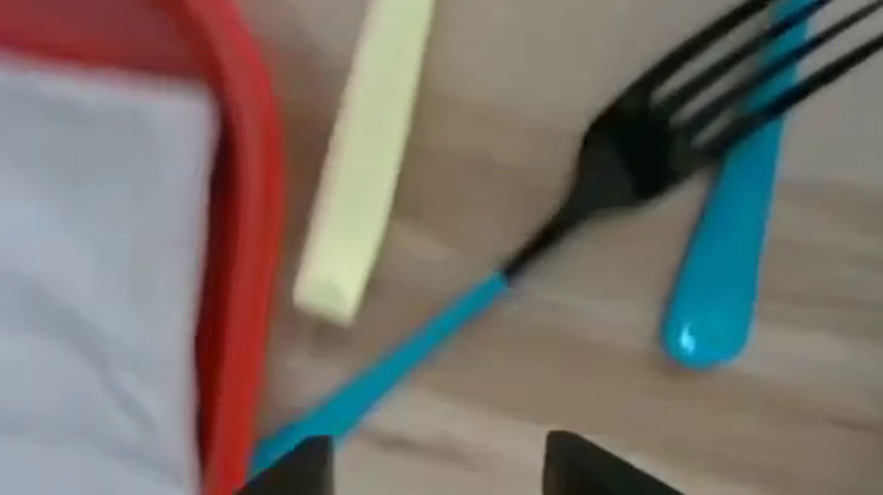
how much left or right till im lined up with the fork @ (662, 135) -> Right by 5.7 centimetres
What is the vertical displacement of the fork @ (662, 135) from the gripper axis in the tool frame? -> Up by 4.7 centimetres
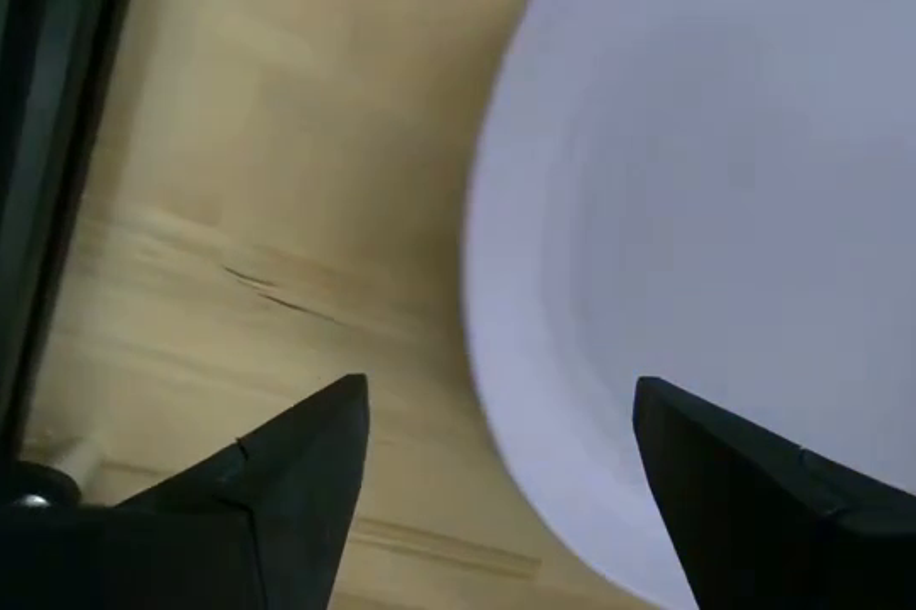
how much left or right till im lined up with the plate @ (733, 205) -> Right by 7.5 centimetres
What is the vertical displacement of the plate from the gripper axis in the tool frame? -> Up by 2.7 centimetres
